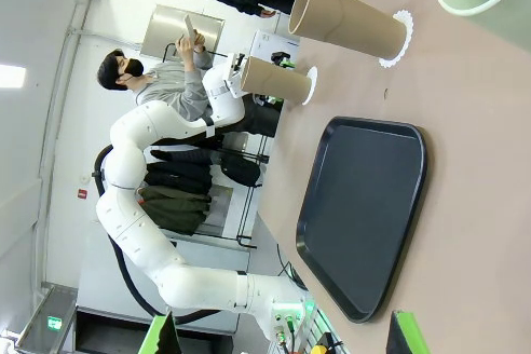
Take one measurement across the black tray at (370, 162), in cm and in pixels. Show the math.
Actual span ≈ 26.4 cm
Opposite edges: (334, 299), (382, 122)
Apparent span = √((382 - 334)² + (299 - 122)²) = 183 px
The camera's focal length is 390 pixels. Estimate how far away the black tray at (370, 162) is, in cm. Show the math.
Depth = focal length × actual span / apparent span = 390 × 26.4 / 183 = 56.3 cm
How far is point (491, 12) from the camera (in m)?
0.15
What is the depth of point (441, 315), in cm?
35.8
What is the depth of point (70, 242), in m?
4.17
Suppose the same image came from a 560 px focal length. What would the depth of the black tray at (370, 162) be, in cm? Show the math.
Depth = focal length × actual span / apparent span = 560 × 26.4 / 183 = 80.8 cm
